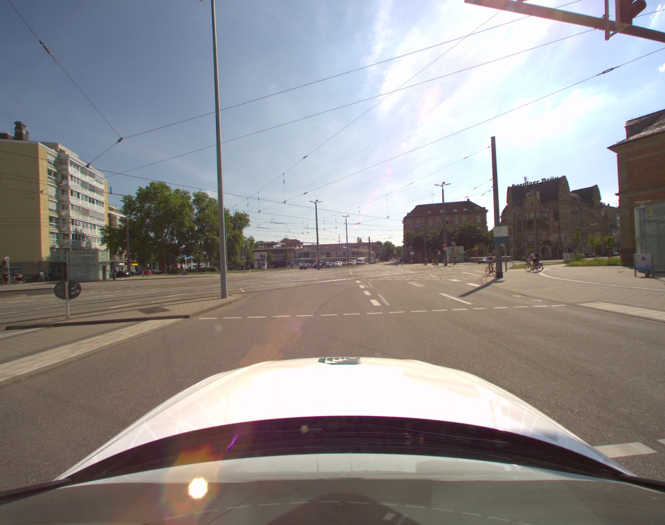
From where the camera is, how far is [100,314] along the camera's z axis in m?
8.12

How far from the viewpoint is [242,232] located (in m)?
69.8

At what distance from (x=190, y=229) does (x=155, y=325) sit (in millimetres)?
56746

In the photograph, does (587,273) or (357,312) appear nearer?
(357,312)

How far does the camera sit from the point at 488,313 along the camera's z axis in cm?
746

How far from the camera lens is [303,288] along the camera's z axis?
50.6 feet

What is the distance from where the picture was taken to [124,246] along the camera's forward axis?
5068cm

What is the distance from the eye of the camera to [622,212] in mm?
22976

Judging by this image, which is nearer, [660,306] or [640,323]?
[640,323]

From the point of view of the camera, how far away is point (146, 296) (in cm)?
1426

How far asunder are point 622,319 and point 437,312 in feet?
14.2

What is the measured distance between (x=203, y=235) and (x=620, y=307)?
67.4 metres

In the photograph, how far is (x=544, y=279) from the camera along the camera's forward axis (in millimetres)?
15527

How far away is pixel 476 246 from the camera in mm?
74889

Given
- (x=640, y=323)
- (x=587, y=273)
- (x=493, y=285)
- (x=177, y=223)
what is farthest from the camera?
(x=177, y=223)

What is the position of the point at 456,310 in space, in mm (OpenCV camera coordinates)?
(3843, 1466, 7978)

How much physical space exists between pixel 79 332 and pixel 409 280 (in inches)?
690

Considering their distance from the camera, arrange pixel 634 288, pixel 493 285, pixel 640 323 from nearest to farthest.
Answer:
pixel 640 323 → pixel 634 288 → pixel 493 285

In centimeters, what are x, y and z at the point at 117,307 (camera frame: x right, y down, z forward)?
(-850, 175, 1038)

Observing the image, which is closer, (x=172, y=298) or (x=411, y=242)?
(x=172, y=298)

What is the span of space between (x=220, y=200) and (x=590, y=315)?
1293cm

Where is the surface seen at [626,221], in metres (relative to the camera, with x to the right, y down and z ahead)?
(26.37, -3.69, 22.82)

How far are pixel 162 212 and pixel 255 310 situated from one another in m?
56.8
